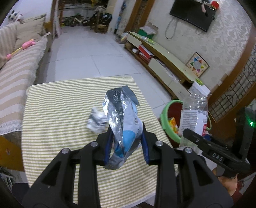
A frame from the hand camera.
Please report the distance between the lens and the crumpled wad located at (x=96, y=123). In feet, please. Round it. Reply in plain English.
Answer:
The distance from the camera to the crumpled wad located at (x=96, y=123) is 1 foot.
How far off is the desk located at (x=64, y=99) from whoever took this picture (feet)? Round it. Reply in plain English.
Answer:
The desk located at (x=64, y=99) has a depth from the camera of 1 foot.
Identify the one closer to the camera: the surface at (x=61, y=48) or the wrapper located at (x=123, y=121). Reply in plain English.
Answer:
Of the surface at (x=61, y=48) and the wrapper located at (x=123, y=121), the one in front from the camera's view is the wrapper located at (x=123, y=121).
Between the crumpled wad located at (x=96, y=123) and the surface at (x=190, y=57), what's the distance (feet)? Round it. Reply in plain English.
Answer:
The crumpled wad located at (x=96, y=123) and the surface at (x=190, y=57) are 5 feet apart.
